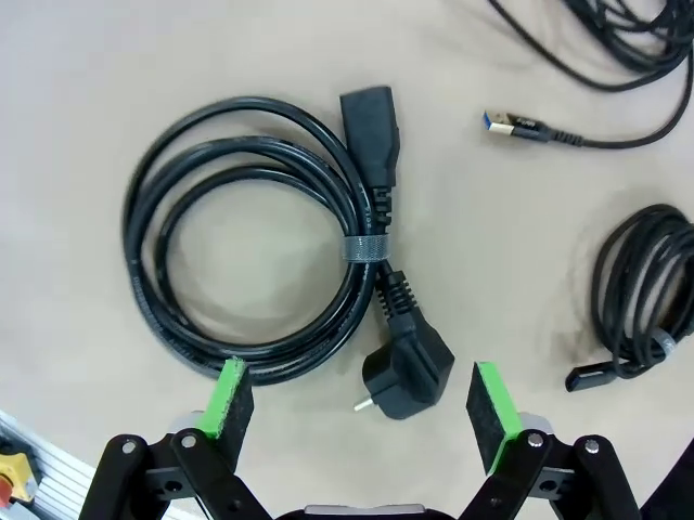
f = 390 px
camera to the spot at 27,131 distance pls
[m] Maybe 0.166 m.
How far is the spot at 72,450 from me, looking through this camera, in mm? Depth: 216 mm.
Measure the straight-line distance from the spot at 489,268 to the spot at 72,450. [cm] That's roughly 30.8 cm.
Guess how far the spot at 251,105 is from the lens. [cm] Roughly 16.4 cm from the viewpoint.
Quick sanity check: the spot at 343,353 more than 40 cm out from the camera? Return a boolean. False
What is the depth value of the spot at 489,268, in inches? The spot at 489,268 sits about 7.6 in away.
